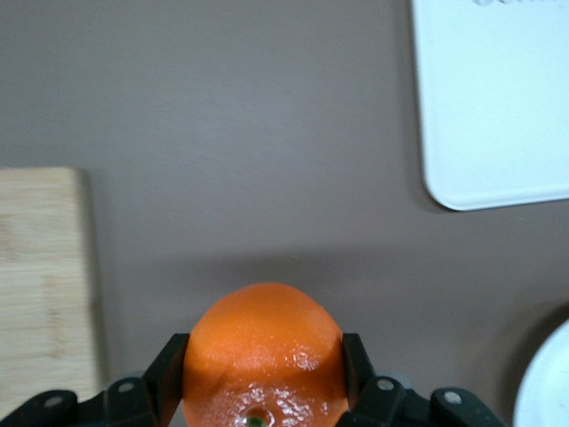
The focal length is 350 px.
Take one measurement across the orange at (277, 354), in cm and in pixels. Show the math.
Real size ≈ 6.3 cm
Opposite edges: (186, 354), (341, 354)
Size in the image = 341 - 186 = 155 px
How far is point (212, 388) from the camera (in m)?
0.127
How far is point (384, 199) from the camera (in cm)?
31.1
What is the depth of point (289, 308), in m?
0.147
